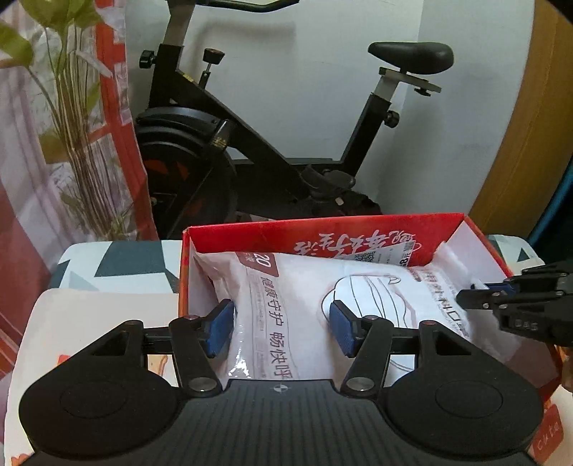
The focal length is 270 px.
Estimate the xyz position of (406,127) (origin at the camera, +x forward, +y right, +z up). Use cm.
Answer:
(89.4, 48.9, 44.6)

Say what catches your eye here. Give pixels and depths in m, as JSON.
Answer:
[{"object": "red box", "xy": [250, 234], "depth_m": 0.213}, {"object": "mask pack", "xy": [358, 297], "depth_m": 0.175}]

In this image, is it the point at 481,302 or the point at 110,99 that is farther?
the point at 110,99

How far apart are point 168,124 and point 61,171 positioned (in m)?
0.382

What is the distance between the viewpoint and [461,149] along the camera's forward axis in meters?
0.614

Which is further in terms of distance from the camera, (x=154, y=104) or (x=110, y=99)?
(x=154, y=104)

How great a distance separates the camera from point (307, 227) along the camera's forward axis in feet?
0.724

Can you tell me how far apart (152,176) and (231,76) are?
43.6cm

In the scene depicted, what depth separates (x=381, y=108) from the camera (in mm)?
640

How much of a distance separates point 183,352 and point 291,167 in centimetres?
72.5

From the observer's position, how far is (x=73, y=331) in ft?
0.773

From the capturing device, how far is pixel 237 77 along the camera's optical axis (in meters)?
0.785

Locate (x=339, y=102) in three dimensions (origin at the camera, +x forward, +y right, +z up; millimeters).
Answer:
(876, 213, 511)

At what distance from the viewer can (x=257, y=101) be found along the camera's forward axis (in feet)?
2.791

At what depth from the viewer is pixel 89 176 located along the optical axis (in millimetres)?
377

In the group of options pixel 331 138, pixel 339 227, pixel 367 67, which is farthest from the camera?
pixel 331 138

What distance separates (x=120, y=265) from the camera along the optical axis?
0.323 meters

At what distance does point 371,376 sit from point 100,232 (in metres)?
0.529
